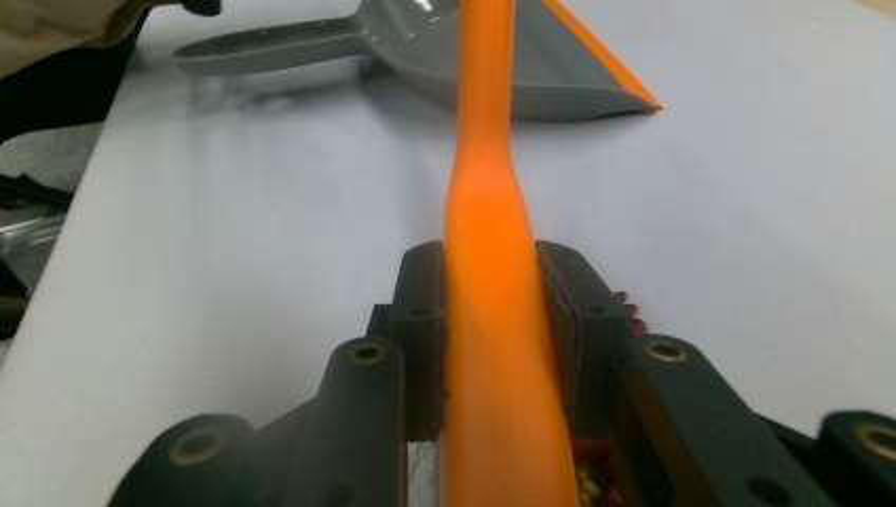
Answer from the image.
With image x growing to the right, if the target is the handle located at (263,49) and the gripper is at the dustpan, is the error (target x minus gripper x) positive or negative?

Negative

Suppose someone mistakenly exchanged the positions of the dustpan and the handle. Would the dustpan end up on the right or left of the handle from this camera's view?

Left

